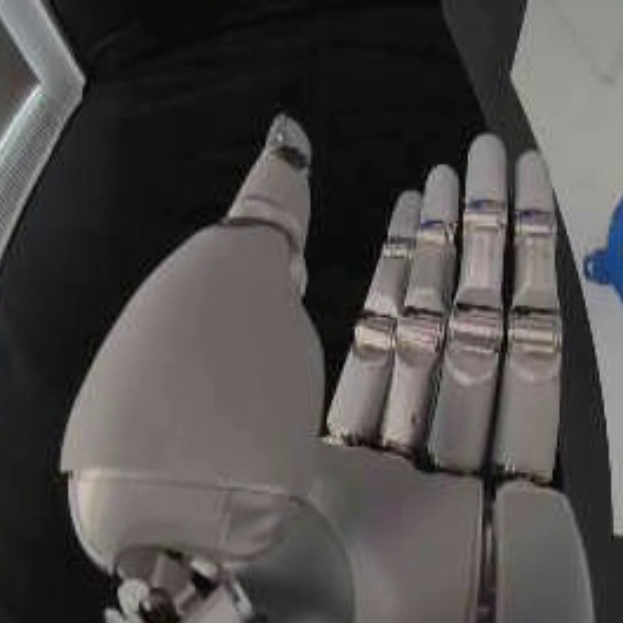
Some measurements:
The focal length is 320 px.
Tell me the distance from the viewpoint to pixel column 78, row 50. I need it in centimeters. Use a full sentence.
From where the picture was taken, pixel column 78, row 50 is about 109.5 cm away.
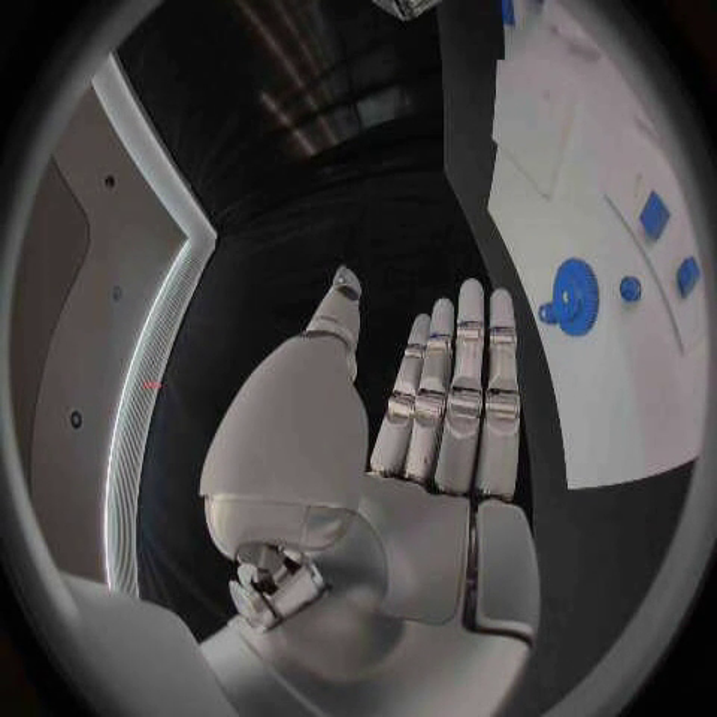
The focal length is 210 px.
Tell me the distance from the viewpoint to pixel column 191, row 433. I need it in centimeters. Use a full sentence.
From where the picture was taken, pixel column 191, row 433 is about 78.8 cm away.
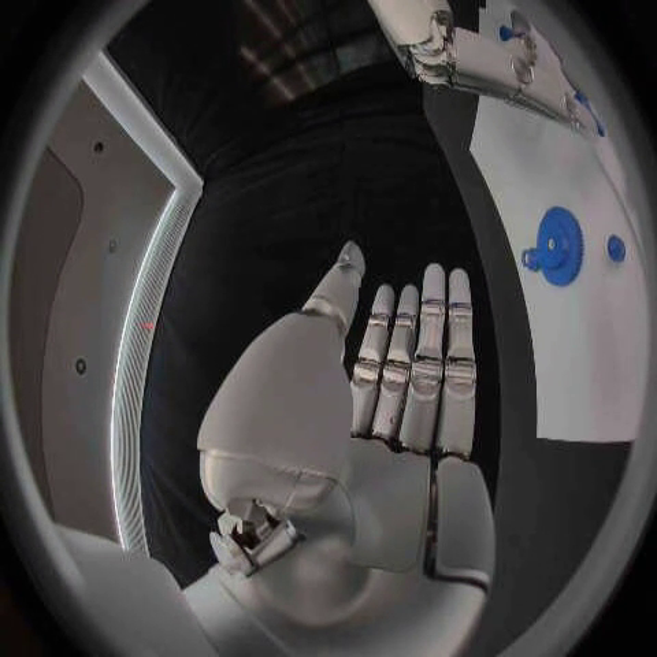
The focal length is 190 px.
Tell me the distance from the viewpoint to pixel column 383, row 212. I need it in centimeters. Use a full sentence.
From where the picture was taken, pixel column 383, row 212 is about 70.5 cm away.
